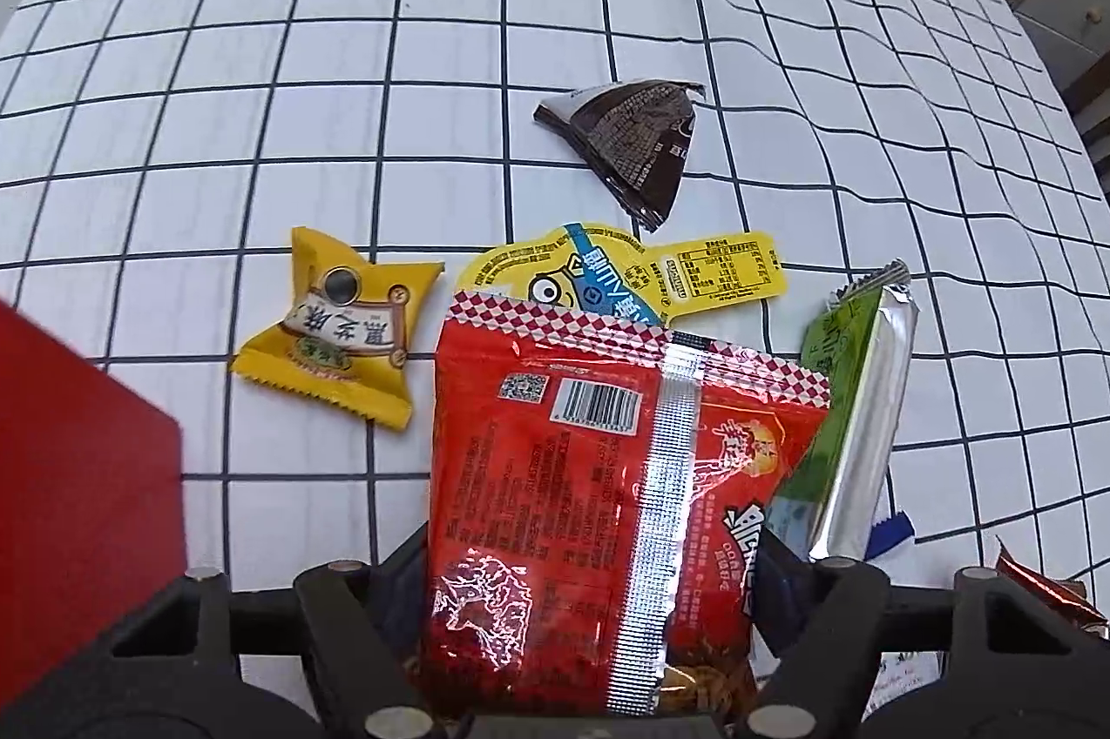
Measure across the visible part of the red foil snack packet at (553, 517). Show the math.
Actual size ≈ 6.4 cm
Edge pixels: (431, 495), (752, 555)
Size in pixels = √((752 - 431)² + (555 - 495)²) = 327 px
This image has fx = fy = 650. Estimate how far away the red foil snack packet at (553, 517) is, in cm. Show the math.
Depth = focal length × actual size / size in pixels = 650 × 6.4 / 327 = 12.7 cm
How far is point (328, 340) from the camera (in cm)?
17.6
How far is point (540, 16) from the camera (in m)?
0.258
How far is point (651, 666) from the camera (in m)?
0.113
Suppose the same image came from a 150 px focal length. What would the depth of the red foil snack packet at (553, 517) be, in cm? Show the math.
Depth = focal length × actual size / size in pixels = 150 × 6.4 / 327 = 2.9 cm
